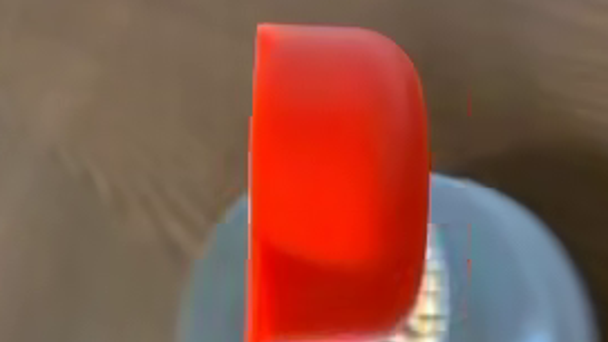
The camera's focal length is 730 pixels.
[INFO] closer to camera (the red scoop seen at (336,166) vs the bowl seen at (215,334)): the red scoop
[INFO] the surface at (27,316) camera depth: 53.1 cm
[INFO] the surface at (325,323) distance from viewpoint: 9.9 cm
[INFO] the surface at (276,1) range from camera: 46.9 cm
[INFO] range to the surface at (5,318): 55.3 cm
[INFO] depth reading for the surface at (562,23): 32.8 cm
